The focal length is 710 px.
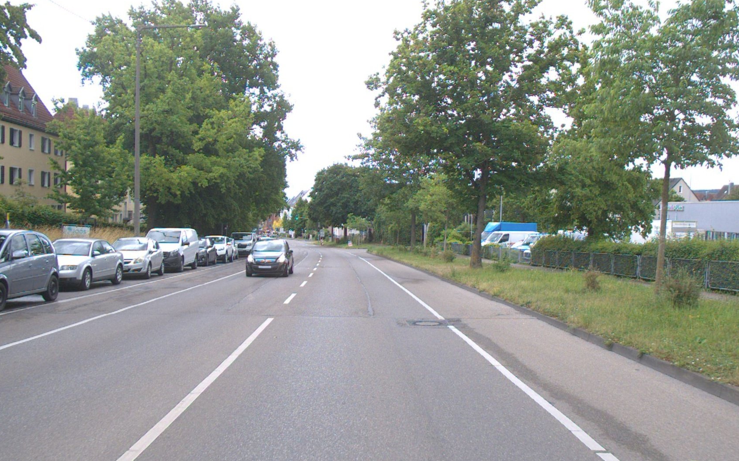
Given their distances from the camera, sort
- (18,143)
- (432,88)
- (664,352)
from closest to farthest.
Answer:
(664,352) < (432,88) < (18,143)

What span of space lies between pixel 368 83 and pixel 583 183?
1187 centimetres

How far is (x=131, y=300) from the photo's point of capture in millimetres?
17289

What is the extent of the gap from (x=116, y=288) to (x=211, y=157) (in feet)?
93.7

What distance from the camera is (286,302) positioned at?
16872 mm

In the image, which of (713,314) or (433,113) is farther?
(433,113)

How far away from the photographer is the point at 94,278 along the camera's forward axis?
20.9m

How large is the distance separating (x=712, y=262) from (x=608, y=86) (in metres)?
10.1

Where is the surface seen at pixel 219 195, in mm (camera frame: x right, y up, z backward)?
(-12076, 2723, -57313)

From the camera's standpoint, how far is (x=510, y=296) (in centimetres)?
1734

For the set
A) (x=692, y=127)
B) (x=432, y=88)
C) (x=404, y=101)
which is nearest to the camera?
(x=692, y=127)

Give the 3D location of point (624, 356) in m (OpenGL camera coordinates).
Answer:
(3.53, -1.67, -9.74)

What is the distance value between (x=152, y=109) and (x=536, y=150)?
28204 mm

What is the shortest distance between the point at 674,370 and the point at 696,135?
6.09 metres

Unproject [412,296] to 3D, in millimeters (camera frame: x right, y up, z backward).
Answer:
(1174, -1728, -19324)

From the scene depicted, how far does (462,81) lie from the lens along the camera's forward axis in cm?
2731

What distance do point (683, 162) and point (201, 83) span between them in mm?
47002

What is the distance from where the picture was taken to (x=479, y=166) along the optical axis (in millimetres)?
30533

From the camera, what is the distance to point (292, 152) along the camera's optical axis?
7307cm

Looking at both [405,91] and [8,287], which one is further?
[405,91]

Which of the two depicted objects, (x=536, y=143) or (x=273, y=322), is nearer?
(x=273, y=322)

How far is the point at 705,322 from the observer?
35.0 feet

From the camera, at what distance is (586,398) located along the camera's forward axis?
716 cm
